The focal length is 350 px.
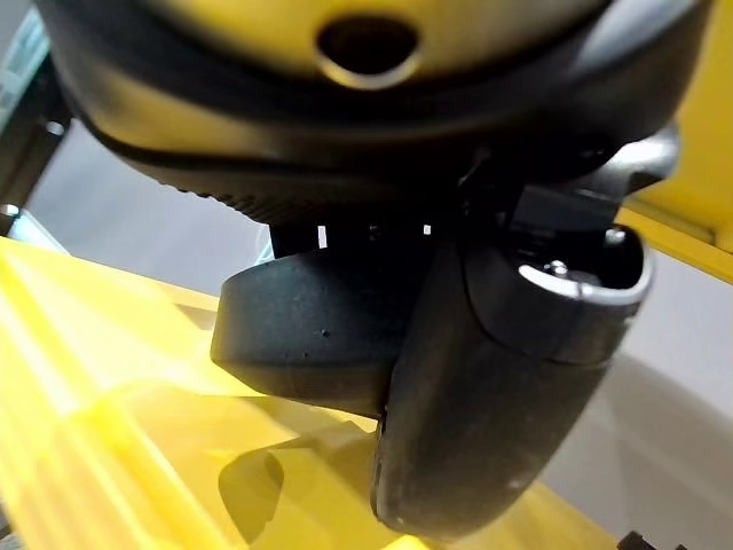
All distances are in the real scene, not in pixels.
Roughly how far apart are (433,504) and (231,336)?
67 mm

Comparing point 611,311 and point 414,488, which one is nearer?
point 611,311

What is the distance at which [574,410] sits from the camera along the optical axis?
61 mm

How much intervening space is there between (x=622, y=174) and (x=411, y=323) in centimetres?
4.2

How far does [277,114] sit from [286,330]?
0.052 meters

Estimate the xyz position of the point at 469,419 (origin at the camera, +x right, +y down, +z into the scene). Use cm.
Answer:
(1.6, 2.4, 6.4)

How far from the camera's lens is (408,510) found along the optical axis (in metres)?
0.079

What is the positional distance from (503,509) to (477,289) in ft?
0.180

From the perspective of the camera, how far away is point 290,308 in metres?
0.088

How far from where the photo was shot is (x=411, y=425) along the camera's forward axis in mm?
69

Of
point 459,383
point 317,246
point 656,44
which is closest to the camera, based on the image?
point 656,44

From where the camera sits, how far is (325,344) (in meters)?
0.078

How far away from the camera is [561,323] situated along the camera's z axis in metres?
0.052

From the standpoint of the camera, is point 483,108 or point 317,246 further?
point 317,246

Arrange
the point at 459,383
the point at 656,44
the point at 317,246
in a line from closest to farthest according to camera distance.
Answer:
1. the point at 656,44
2. the point at 459,383
3. the point at 317,246

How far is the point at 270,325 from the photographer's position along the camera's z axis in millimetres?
89

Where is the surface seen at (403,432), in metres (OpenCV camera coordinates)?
(0.004, 0.029, 0.071)

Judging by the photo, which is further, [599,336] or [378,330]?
[378,330]

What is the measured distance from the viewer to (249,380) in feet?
0.307

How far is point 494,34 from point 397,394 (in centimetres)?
6.1

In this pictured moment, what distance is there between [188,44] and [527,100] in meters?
0.044

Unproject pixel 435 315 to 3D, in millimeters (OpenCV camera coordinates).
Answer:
(9, 5, 62)

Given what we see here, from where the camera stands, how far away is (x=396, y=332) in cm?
7.2
